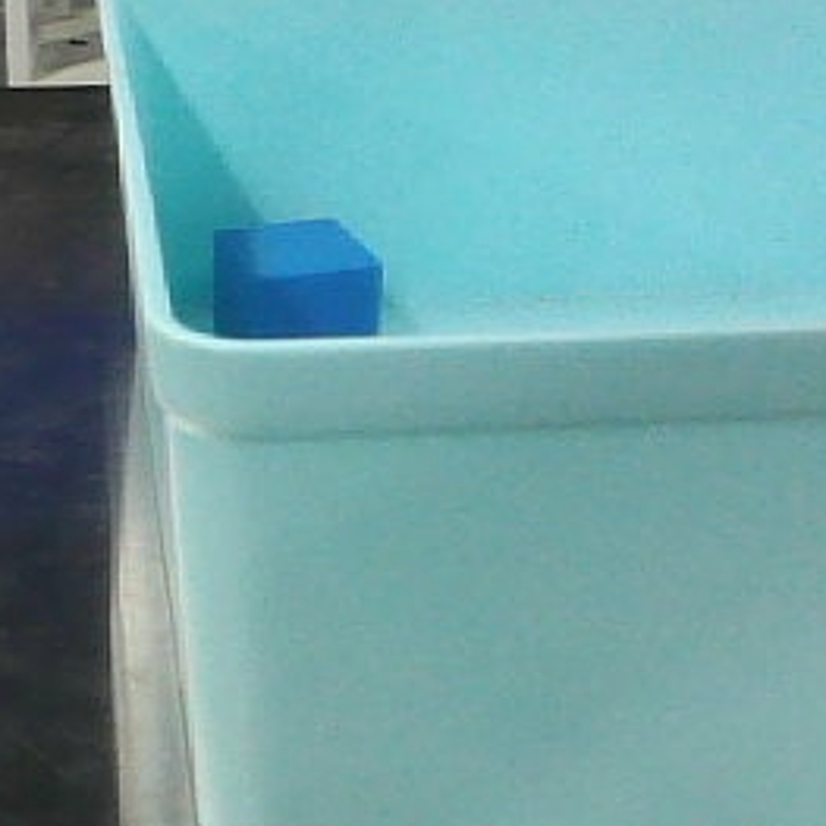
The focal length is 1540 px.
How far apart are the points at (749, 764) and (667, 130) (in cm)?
23.8
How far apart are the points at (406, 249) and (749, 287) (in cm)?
10.5
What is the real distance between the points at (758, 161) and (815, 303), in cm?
4.7
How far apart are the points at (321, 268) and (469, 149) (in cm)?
7.5
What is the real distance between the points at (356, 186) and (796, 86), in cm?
13.0
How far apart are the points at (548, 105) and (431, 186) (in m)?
0.04
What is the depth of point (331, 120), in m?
0.44
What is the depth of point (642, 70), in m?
0.44
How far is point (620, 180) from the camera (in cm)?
44.7
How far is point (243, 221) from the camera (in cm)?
44.6
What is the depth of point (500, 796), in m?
0.24
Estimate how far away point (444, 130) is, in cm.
43.8
